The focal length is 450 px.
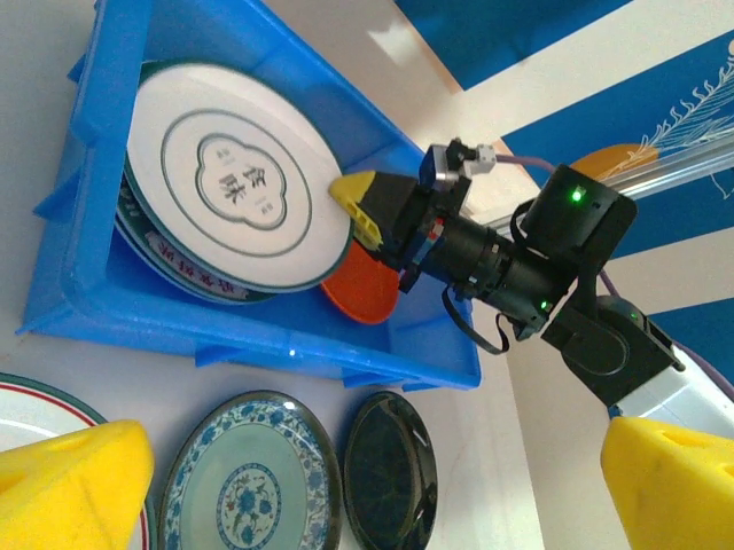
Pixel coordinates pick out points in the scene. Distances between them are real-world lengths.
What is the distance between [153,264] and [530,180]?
69.1 centimetres

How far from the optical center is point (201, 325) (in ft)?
0.66

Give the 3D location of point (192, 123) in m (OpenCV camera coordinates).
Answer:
(-0.121, -0.104, 0.309)

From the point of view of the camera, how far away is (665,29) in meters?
0.52

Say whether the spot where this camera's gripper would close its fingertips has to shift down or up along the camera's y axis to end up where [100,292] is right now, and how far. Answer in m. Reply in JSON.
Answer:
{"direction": "up", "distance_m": 0.028}

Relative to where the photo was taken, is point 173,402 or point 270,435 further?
point 270,435

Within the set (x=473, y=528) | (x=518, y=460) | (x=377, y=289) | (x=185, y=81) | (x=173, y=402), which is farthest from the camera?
(x=518, y=460)

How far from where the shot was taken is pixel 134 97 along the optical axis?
204 mm

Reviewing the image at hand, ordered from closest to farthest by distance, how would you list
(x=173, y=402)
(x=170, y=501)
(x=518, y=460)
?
1. (x=170, y=501)
2. (x=173, y=402)
3. (x=518, y=460)

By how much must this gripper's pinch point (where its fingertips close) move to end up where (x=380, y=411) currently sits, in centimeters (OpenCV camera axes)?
(1.0, 9.5, 33.1)

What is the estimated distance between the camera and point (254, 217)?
31.9 cm

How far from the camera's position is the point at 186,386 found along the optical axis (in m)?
0.29

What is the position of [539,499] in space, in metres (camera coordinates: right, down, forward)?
(0.299, 0.391, 0.778)

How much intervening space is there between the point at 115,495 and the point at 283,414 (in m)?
0.26

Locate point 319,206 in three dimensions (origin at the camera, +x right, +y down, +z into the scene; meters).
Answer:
(-0.039, -0.054, 0.362)

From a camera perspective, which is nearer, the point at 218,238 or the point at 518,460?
the point at 218,238

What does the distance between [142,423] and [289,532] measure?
133 mm

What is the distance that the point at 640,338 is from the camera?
30.6 cm

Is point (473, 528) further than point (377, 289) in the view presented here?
Yes

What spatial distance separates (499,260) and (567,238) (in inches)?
1.95

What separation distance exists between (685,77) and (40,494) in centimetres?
76.3

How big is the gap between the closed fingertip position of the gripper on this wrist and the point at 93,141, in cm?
17.3

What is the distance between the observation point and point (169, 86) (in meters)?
0.30

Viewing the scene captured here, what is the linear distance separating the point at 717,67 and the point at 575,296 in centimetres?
49.4

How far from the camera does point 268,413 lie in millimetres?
325

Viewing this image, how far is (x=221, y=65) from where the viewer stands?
13.02 inches

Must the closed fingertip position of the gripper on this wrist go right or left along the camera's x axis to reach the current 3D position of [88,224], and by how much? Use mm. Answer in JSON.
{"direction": "left", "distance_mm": 108}
